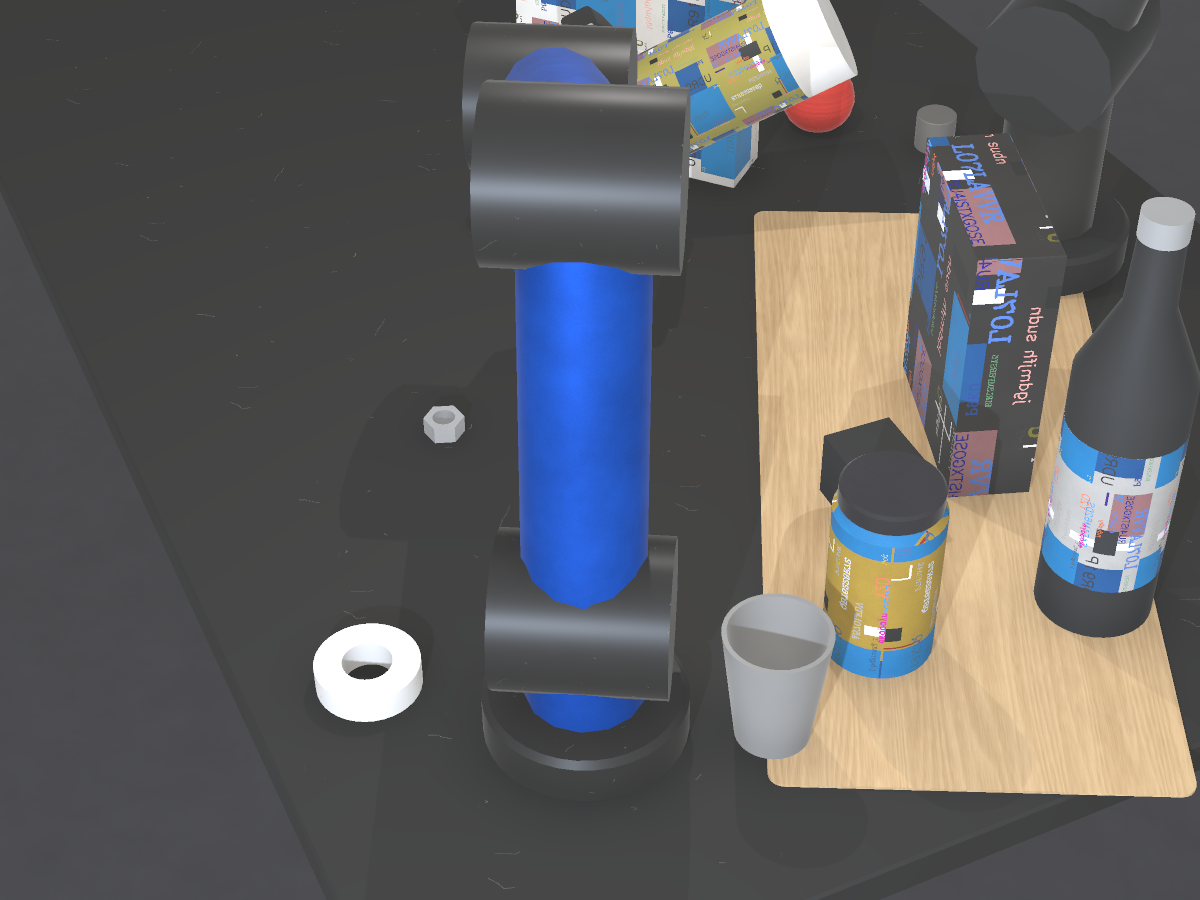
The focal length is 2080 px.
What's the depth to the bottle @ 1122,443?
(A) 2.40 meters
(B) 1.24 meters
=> (B)
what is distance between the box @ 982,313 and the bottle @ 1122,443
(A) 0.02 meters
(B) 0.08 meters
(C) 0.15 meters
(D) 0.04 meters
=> (C)
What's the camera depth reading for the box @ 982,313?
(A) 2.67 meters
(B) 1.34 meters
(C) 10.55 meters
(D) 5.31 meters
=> (B)
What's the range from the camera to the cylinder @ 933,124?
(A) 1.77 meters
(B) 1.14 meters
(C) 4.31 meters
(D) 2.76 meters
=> (A)
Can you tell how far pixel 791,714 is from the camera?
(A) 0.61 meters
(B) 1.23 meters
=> (B)
